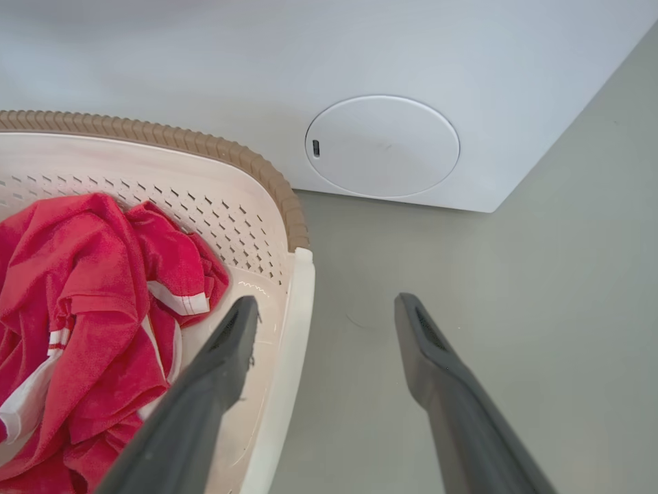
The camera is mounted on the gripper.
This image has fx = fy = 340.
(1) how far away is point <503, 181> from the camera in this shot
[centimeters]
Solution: Its depth is about 27.5 centimeters.
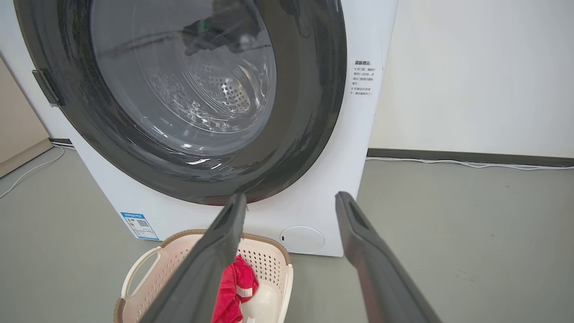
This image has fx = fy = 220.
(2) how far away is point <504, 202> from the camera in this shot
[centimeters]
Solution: Its depth is about 71.9 centimeters.
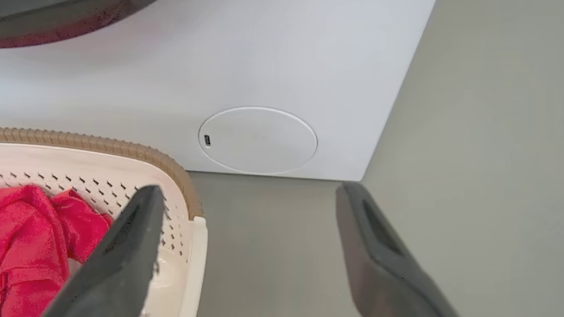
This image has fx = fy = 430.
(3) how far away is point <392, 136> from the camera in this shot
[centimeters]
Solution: Its depth is about 51.1 centimeters.
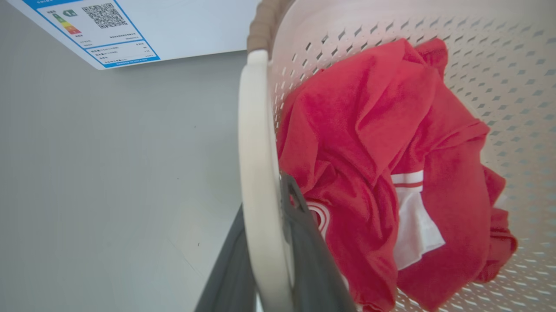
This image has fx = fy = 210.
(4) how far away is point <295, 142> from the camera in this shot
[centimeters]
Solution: Its depth is about 14.2 centimeters.
